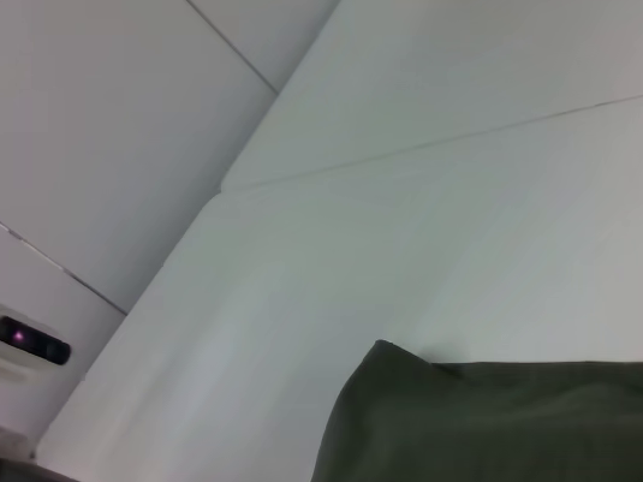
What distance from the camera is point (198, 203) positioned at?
3.535ft

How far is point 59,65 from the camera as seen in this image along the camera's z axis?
968 mm

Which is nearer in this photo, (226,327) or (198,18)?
(226,327)

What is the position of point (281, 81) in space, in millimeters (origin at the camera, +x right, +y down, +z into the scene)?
(-63, -252, 1154)

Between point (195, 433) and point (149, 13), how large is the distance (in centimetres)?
64.1

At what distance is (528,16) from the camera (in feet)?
2.300

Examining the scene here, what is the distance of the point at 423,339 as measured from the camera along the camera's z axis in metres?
0.495

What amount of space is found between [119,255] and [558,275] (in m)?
0.712

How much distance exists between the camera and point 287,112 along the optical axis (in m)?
1.031

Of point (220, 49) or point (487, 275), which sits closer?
point (487, 275)

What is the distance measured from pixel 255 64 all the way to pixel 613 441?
904 mm

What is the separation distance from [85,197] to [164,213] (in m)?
0.111

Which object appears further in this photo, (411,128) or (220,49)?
(220,49)

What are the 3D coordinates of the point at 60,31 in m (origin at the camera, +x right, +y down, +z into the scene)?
(-0.341, -0.274, 0.967)

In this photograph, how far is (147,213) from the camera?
3.402ft

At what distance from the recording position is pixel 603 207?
0.458 m

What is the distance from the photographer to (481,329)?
462 mm

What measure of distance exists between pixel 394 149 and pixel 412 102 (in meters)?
0.072

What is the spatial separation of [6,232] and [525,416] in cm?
76.0

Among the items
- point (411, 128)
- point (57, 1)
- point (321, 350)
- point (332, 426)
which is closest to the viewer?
point (332, 426)

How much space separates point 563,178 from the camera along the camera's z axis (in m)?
0.505

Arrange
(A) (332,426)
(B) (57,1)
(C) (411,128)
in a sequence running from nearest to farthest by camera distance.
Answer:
(A) (332,426) < (C) (411,128) < (B) (57,1)

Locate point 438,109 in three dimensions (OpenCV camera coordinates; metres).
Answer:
(0.113, -0.127, 0.705)
